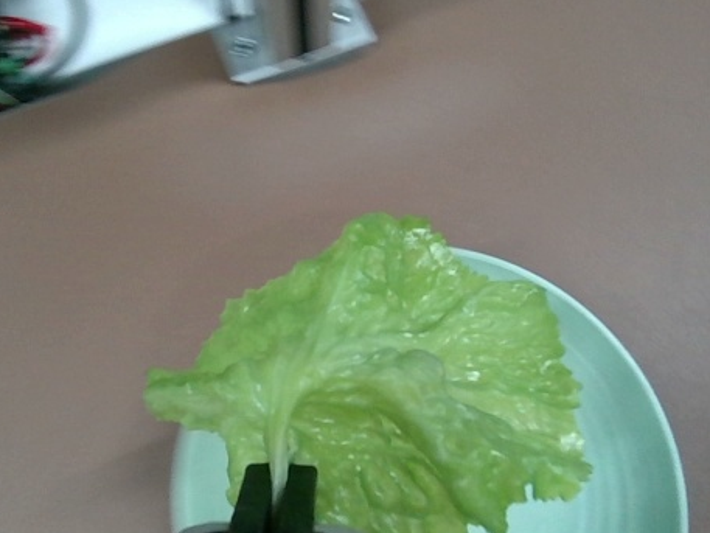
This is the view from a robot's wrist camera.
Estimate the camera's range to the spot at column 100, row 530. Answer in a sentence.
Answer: The camera is 24.7cm from the spot at column 100, row 530.
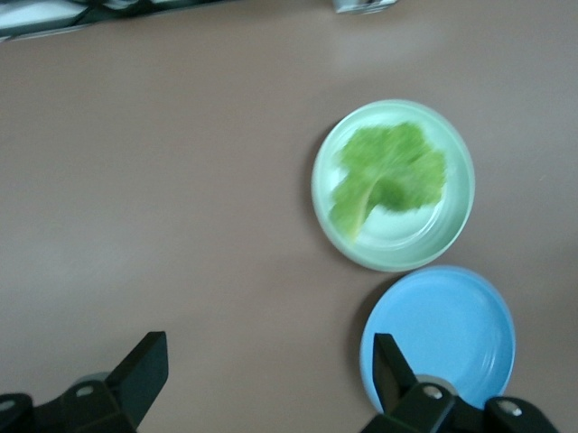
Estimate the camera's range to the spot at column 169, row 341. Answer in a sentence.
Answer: The camera is 39.9cm from the spot at column 169, row 341.
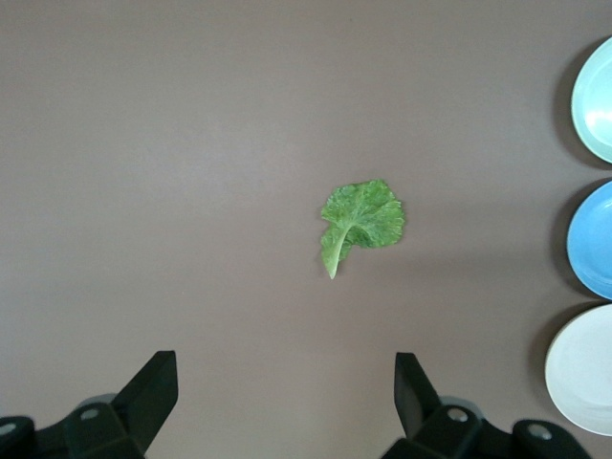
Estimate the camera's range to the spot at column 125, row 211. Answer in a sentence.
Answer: The camera is 65.1cm from the spot at column 125, row 211.
